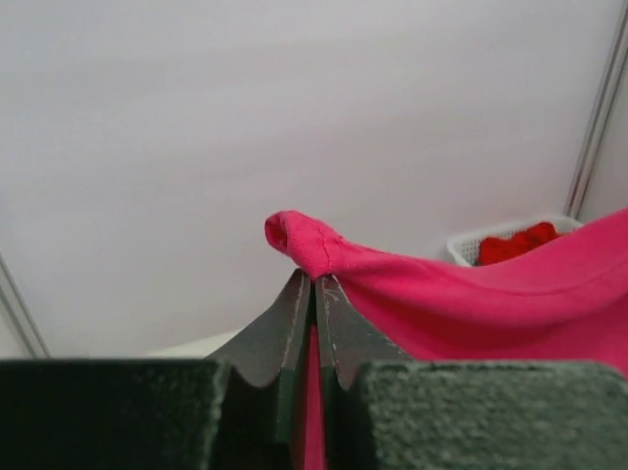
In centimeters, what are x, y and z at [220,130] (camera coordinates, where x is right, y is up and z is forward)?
(-15.3, 17.1, 74.3)

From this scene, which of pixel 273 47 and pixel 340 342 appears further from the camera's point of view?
pixel 273 47

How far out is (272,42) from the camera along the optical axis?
0.70 metres

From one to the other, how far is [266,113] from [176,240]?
11.02 inches

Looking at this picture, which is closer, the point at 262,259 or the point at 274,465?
the point at 274,465

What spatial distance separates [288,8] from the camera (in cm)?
67.7

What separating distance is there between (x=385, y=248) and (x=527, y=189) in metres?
0.36

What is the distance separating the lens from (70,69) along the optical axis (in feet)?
2.07

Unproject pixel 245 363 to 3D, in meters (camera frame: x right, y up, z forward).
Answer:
(-0.011, -0.021, 0.075)

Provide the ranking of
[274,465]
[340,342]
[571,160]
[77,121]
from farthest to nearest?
[571,160]
[77,121]
[340,342]
[274,465]

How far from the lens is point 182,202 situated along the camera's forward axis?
31.09 inches

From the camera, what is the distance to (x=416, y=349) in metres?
0.19

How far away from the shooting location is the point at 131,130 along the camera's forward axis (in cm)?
70.1

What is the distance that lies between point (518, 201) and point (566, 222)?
14.8 cm

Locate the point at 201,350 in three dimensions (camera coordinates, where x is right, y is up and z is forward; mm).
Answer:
(-229, -235, 936)

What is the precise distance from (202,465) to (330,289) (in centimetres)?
9.0

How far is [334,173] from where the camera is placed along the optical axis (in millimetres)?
854

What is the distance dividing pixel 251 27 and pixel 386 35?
0.23 m

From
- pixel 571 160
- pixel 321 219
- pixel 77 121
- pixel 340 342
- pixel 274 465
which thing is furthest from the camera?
pixel 571 160

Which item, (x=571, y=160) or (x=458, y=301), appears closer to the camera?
(x=458, y=301)

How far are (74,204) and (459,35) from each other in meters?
0.71

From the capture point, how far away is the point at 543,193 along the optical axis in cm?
105.7

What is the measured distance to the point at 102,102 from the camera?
2.187ft
